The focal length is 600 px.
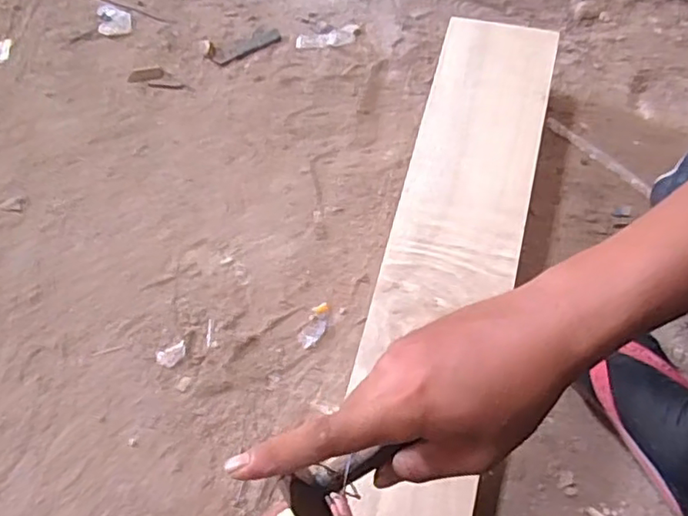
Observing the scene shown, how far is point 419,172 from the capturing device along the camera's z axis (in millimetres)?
675

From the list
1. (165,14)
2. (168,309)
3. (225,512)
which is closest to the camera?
(225,512)

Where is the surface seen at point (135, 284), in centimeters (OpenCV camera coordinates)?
(-24.6, 3.1, 70.4)

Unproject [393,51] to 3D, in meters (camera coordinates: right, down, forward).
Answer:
(0.071, -0.296, 0.862)

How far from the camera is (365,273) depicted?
0.699 m

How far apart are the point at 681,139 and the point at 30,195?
83.5cm

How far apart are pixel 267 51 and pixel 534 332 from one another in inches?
27.49

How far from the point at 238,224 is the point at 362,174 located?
0.169m

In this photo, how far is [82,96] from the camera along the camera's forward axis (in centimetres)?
85.4

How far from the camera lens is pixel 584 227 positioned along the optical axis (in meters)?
0.713

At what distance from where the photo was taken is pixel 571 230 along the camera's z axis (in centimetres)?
71.2

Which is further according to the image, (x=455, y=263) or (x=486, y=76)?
(x=486, y=76)

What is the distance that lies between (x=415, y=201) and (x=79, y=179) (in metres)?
0.446

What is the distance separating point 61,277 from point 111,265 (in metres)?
0.060

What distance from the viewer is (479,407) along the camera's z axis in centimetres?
29.2

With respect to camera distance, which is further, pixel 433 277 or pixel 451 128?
pixel 451 128

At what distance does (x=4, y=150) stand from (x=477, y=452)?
776 mm

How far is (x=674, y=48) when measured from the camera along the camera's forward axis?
0.841 meters

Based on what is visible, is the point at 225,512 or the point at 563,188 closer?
the point at 225,512

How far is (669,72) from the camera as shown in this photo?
0.821 meters

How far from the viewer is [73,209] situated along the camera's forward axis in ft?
2.498

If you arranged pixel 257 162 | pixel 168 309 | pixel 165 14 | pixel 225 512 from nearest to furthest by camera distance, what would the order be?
pixel 225 512 < pixel 168 309 < pixel 257 162 < pixel 165 14

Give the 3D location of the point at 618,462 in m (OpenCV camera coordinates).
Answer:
(0.271, 0.202, 0.591)
